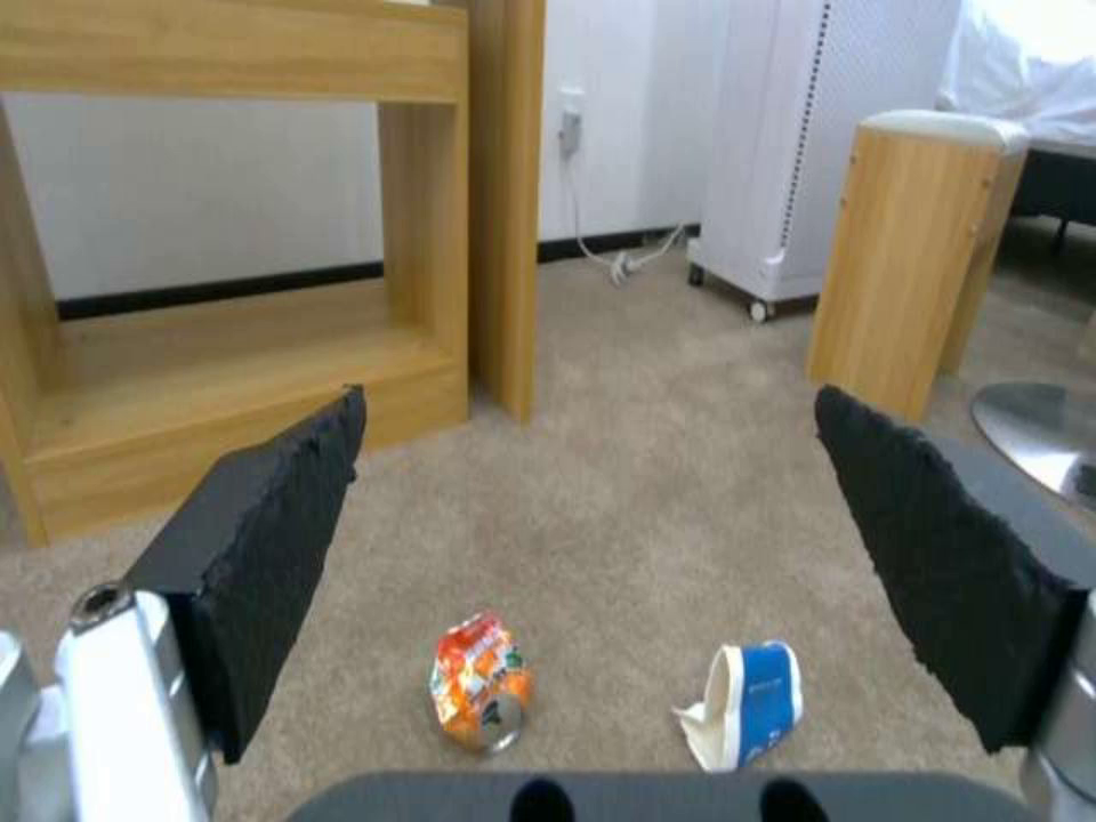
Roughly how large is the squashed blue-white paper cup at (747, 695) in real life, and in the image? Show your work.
Actual size ≈ 13.0 cm
Edges: (686, 744), (796, 658)
Size in the image = √((796 - 686)² + (744 - 658)²) = 140 px
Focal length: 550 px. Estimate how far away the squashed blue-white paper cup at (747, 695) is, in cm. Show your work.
Depth = focal length × actual size / size in the image = 550 × 13.0 / 140 = 51.1 cm
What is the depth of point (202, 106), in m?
1.16
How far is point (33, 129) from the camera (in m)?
1.03
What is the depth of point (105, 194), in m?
1.12
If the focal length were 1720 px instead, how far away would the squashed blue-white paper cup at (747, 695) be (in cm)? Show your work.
Depth = focal length × actual size / size in the image = 1720 × 13.0 / 140 = 159.7 cm
